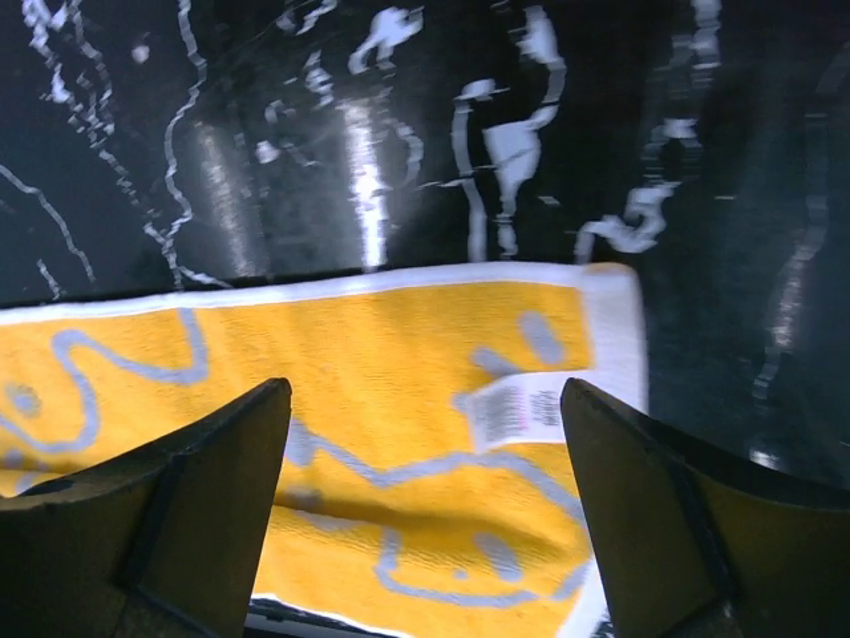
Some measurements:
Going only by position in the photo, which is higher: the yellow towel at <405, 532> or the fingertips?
the fingertips
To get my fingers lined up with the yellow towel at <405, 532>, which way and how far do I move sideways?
9 mm left
